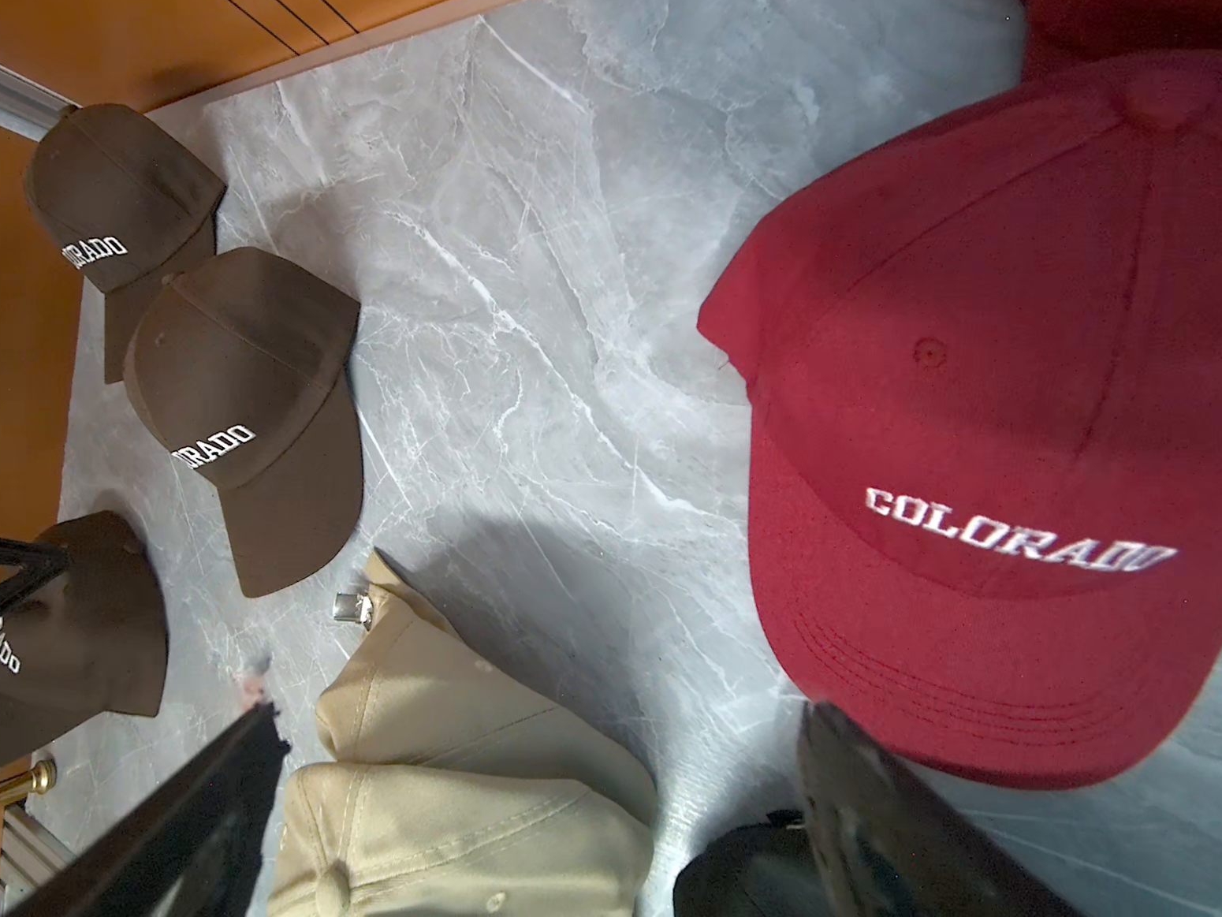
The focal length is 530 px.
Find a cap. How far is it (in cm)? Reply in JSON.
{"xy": [1010, 323], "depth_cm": 14.1}
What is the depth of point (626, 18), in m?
0.318
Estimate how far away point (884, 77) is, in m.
0.255
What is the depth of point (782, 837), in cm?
21.8
